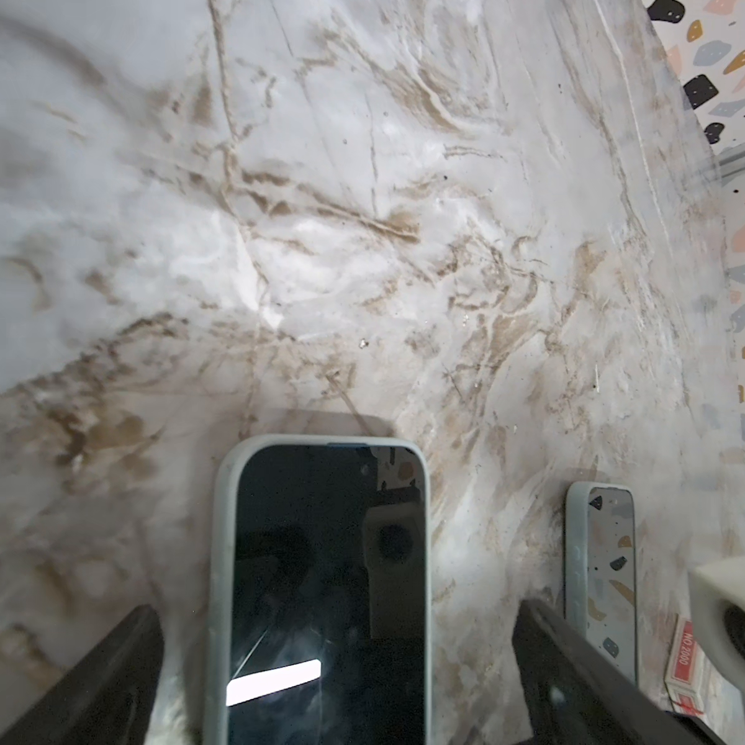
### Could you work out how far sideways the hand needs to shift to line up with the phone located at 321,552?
left 0.005 meters

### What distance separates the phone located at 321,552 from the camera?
0.119 meters

